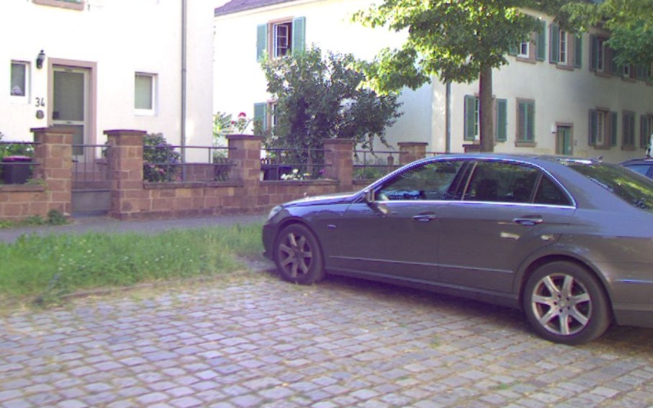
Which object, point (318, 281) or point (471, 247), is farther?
point (318, 281)

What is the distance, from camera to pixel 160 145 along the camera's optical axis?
17397 millimetres

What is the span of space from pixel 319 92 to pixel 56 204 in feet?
36.1

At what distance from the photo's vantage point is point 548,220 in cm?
657

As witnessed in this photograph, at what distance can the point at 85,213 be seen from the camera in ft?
44.2

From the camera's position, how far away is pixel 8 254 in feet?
26.1

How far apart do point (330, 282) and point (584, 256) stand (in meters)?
2.78

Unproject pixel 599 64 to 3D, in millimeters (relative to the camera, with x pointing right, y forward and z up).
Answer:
(10270, 30917, 5193)

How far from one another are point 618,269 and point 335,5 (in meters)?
20.4

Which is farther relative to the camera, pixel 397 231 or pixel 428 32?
pixel 428 32

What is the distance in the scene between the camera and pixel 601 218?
20.8 feet

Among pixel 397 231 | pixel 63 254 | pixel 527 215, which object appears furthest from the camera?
pixel 63 254

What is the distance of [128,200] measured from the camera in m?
13.4

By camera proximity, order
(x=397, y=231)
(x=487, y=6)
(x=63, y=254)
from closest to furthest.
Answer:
(x=397, y=231), (x=63, y=254), (x=487, y=6)

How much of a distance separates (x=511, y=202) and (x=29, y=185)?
319 inches

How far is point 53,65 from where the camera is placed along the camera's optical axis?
649 inches

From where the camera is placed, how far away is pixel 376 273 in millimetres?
7773

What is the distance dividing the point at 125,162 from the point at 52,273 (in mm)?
6627

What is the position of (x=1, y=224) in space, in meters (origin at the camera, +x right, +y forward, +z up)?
(-5.10, 11.44, -0.32)

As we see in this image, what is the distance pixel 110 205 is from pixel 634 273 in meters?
9.46

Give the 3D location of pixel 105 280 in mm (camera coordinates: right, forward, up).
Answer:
(-2172, 7332, -729)

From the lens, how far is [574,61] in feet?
97.4

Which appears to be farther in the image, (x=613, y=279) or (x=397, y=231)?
(x=397, y=231)
